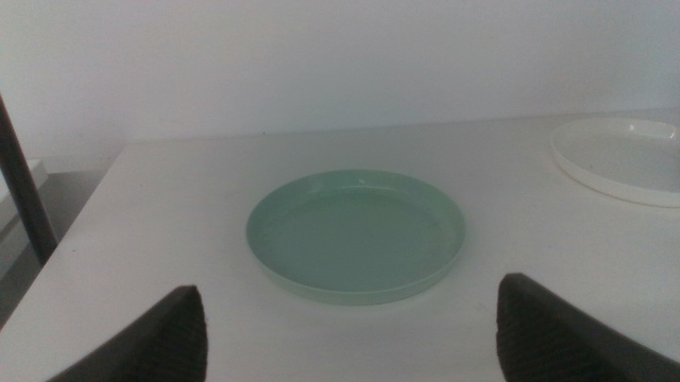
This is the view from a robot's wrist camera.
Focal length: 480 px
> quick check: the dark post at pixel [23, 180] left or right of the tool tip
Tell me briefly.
In this image, the dark post at pixel [23, 180] sits on the gripper's left.
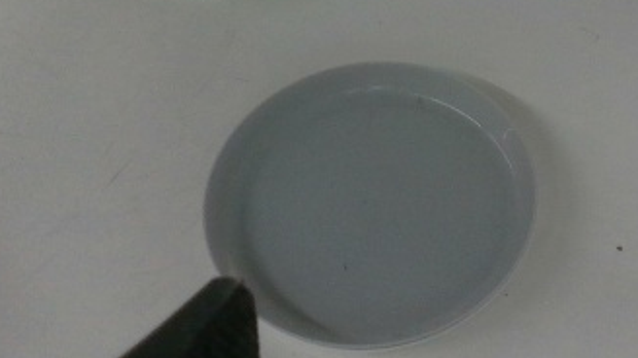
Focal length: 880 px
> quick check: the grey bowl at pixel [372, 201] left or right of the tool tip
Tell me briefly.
In this image, the grey bowl at pixel [372, 201] sits on the gripper's left.
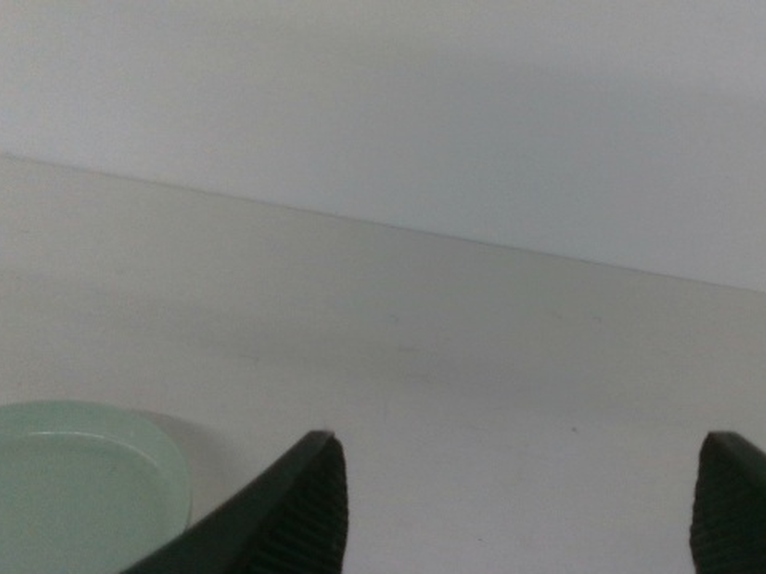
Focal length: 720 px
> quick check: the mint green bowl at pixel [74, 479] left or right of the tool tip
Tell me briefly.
In this image, the mint green bowl at pixel [74, 479] sits on the gripper's left.
